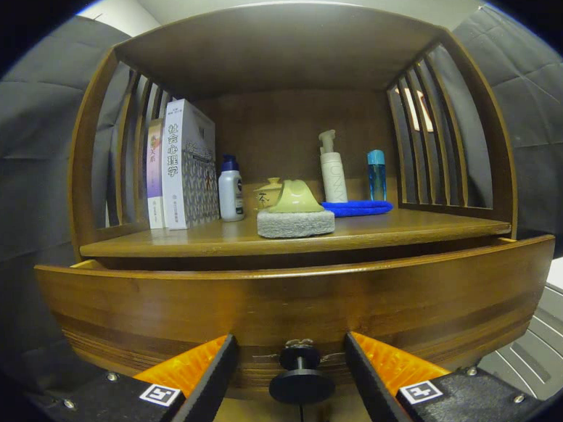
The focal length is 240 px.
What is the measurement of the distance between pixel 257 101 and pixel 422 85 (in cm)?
39.1

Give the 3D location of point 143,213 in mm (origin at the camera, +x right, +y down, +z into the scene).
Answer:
(-247, -2, 375)

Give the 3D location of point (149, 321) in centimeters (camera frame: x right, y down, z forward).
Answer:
(-10.0, 9.0, 13.8)

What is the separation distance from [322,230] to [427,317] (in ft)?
0.41

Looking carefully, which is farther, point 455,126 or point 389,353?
point 455,126

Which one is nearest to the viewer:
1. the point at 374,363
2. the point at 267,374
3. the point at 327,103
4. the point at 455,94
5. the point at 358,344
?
the point at 374,363

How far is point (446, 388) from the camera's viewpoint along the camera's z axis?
1.75 inches

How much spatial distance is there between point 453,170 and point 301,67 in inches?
15.10

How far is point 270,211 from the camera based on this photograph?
0.22m

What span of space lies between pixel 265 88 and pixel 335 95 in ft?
0.58

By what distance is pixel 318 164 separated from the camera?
0.55m

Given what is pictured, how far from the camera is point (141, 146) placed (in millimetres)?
369

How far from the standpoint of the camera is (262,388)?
13.2cm

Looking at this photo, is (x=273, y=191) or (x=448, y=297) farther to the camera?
(x=273, y=191)

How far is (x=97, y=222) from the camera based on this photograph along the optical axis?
258 mm

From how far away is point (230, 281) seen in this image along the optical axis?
5.32 inches

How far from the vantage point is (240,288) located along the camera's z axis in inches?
5.32

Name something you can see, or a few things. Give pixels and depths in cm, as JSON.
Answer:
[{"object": "drawer", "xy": [297, 307], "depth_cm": 13.4}, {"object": "blue cloth", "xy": [357, 207], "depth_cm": 37.7}, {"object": "sponge", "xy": [295, 222], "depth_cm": 20.4}]
